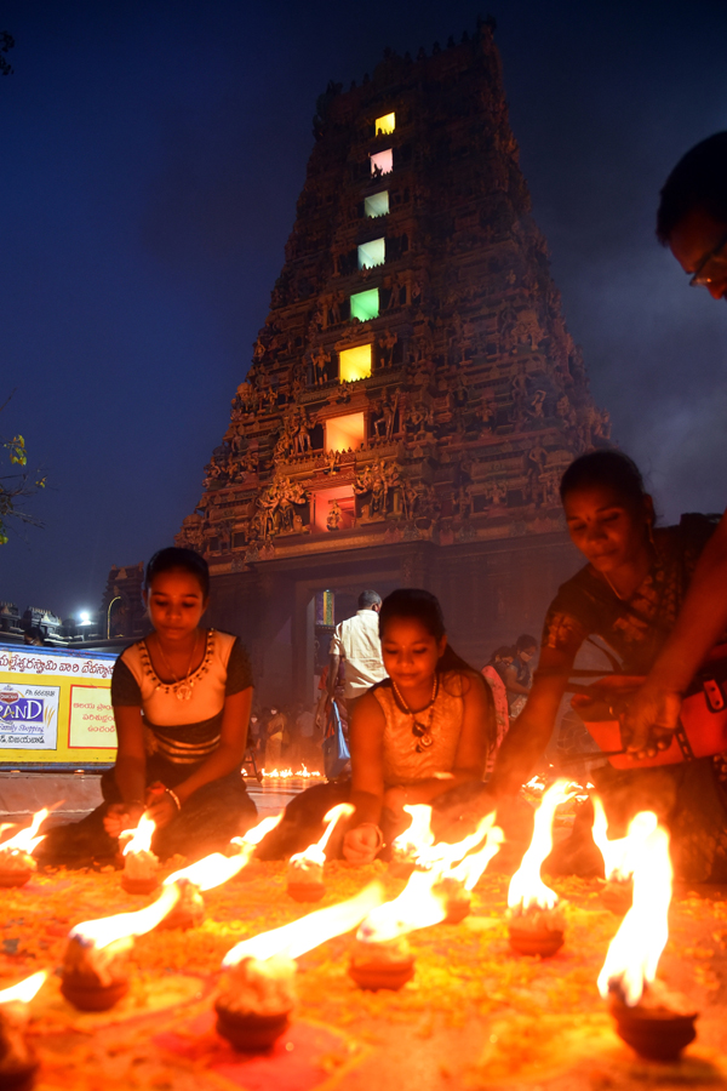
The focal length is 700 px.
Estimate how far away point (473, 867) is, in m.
2.436
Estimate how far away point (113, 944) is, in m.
1.639
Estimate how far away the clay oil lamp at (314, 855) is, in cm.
275.2
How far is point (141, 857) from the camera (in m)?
2.912
